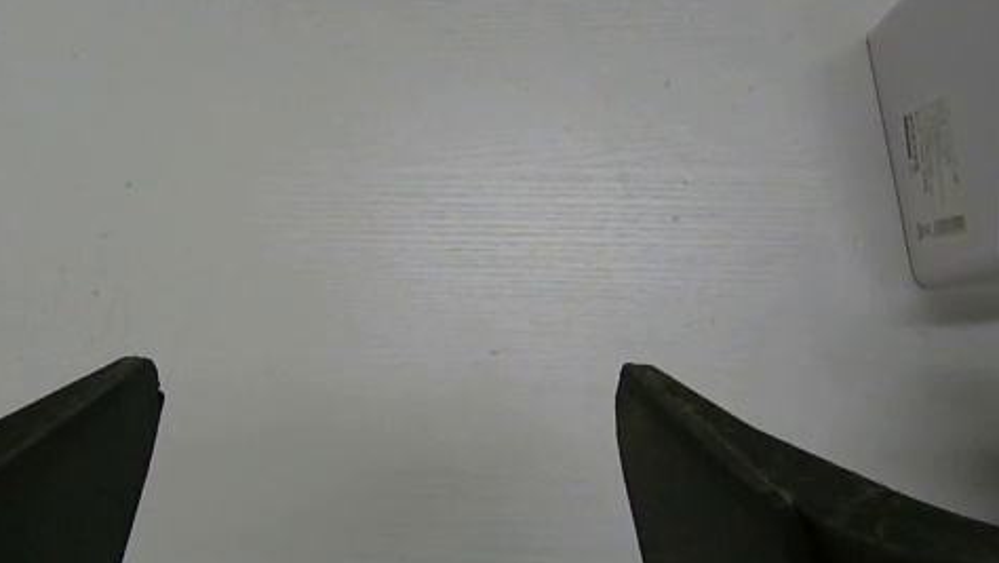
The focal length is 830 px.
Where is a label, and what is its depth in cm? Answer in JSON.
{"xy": [936, 211], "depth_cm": 38.1}
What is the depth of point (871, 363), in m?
0.41
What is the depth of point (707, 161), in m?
0.43
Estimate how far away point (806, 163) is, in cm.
42.6
